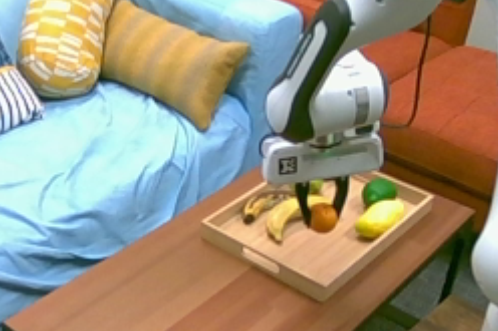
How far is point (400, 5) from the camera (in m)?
0.945
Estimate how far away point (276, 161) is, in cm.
130.1
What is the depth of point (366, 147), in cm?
130.9
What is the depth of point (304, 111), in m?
1.100
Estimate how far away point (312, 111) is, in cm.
110.4
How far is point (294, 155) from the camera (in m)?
1.302
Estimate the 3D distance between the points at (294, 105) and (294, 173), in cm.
22.7
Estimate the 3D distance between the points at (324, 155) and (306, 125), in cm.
20.6
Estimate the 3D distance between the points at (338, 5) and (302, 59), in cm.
10.0
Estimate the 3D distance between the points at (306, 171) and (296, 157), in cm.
3.2
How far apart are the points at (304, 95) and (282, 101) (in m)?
0.048
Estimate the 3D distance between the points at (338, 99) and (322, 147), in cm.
16.9
